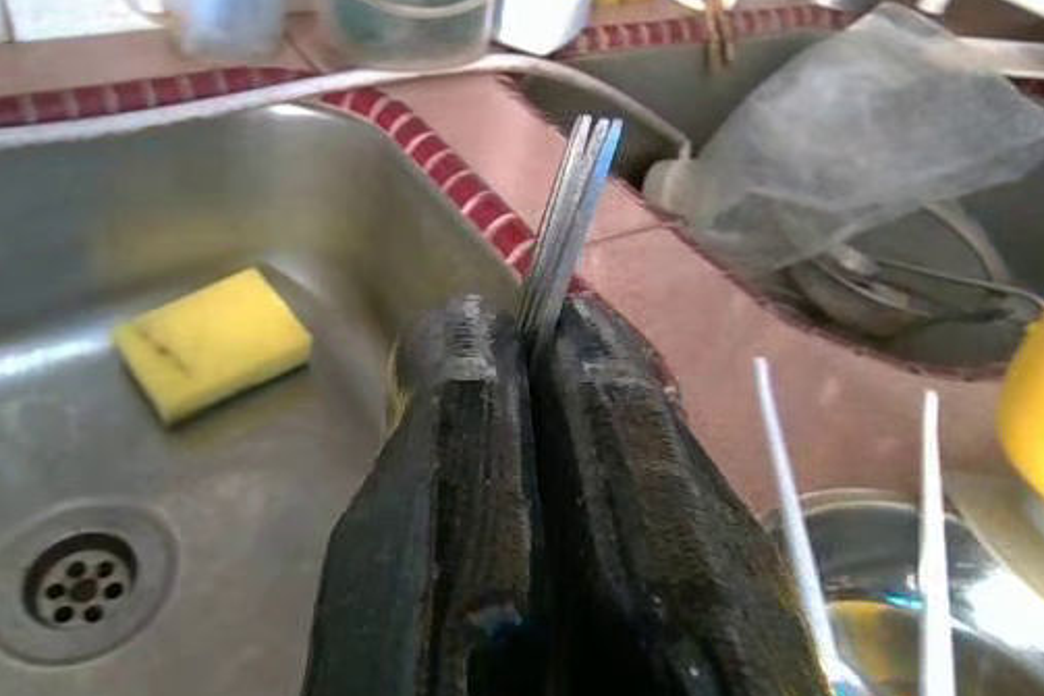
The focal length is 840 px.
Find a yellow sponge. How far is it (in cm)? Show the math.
Location: (227, 337)
Endpoints: (137, 379), (287, 309)
Size in pixels = sqrt((287 - 137)^2 + (379 - 309)^2) = 166 px
Physical size: about 9.1 cm
Distance from the camera = focal length * physical size / size in pixels = 840 * 9.1 / 166 = 46.0 cm
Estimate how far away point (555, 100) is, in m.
0.544
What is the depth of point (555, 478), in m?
0.072
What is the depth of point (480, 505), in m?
0.062
